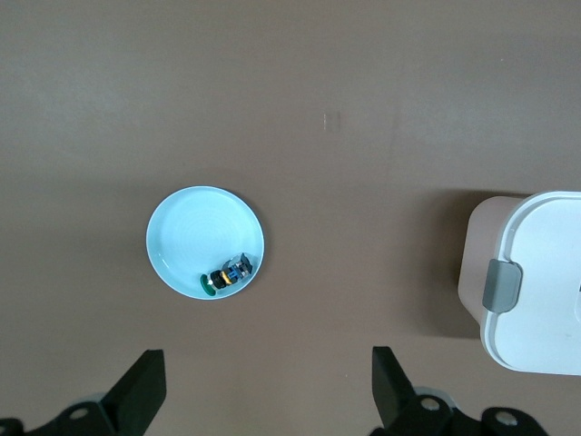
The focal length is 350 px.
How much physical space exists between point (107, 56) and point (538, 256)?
2.089 ft

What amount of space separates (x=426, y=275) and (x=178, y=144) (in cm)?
45.3

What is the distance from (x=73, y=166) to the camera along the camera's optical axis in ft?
1.802

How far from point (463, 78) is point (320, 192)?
27.0cm

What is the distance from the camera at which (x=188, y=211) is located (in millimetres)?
564

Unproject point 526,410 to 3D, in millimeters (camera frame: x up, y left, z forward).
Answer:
(-344, -427, 637)

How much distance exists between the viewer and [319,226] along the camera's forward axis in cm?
56.8

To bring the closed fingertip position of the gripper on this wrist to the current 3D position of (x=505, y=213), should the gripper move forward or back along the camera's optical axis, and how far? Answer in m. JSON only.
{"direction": "forward", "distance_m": 0.267}

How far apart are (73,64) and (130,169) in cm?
17.0

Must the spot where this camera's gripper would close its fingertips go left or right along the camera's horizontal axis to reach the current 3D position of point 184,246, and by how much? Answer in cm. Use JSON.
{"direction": "left", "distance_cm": 16.8}

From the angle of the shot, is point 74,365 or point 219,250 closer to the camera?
point 219,250

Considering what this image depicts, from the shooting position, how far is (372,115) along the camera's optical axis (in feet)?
1.743

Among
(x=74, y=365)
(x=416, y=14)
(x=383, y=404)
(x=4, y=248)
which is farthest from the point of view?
(x=74, y=365)

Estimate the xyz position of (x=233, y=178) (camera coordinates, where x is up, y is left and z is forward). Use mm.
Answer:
(68, 93, 552)

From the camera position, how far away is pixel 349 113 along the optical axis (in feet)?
1.740

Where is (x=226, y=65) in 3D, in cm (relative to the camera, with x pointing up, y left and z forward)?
(23.0, 9.9, 51.7)

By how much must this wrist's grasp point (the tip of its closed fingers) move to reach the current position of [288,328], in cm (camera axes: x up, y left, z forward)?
(-12.1, -0.2, 44.2)

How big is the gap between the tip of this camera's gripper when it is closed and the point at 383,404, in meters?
0.056

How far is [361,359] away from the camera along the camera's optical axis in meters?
0.618

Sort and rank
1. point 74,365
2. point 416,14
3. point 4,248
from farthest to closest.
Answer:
point 74,365 > point 4,248 > point 416,14

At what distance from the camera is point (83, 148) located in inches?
21.38

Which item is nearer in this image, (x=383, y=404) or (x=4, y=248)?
(x=383, y=404)

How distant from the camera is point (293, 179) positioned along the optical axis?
55.2cm

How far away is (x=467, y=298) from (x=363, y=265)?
163 millimetres

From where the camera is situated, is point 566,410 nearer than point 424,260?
No

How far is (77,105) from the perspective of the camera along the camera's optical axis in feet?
1.738

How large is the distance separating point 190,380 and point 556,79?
76.8 cm
